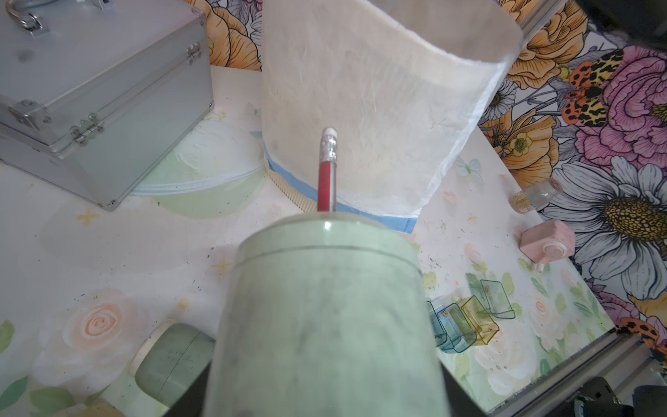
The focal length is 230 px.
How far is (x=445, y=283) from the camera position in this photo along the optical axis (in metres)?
0.44

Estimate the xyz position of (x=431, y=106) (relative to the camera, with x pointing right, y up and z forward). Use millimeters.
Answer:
(85, 72, 190)

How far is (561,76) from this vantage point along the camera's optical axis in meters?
0.62

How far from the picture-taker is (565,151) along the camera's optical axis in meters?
0.62

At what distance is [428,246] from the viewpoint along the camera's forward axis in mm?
468

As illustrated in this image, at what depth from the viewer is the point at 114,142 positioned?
0.28 m

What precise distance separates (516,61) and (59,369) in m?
1.12

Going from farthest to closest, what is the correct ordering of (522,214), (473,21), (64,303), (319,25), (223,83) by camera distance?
1. (522,214)
2. (223,83)
3. (473,21)
4. (64,303)
5. (319,25)

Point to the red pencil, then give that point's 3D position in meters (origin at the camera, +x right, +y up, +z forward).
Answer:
(327, 173), at (0.001, 0.011, 0.094)

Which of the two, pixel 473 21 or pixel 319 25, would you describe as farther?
pixel 473 21

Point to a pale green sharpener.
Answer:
(324, 307)

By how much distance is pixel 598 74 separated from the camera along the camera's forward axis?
559mm

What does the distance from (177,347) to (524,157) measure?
92.1 centimetres

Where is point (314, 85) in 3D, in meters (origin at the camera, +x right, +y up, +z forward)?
(-0.012, 0.104, 0.224)

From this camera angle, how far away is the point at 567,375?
1.385 feet

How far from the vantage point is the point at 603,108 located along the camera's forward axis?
55.6cm

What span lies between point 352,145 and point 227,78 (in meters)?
0.42

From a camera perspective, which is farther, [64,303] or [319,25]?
[64,303]

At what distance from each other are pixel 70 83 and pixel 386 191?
33.2cm
